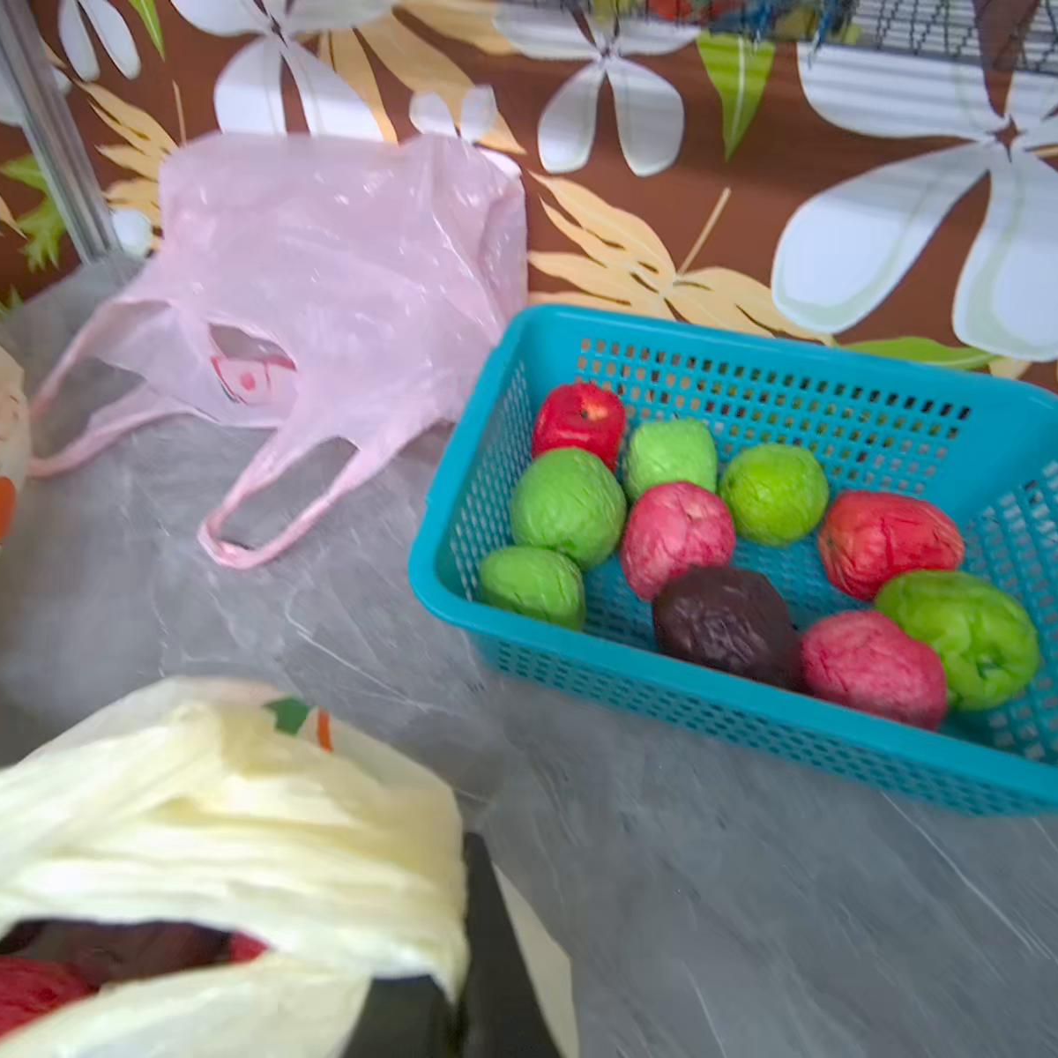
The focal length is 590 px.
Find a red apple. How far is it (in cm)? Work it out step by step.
Pixel: (579, 420)
Opposite edges: (537, 415), (622, 432)
Size in the image = √((622 - 537)² + (432 - 415)²) = 87 px
Physical size ≈ 5.8 cm
Distance from the camera = focal length · physical size / size in the image = 590 · 5.8 / 87 = 39.3 cm
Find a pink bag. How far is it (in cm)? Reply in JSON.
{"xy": [344, 248], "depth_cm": 44.5}
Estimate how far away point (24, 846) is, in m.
0.077
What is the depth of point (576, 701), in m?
0.357
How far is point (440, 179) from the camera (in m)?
0.422
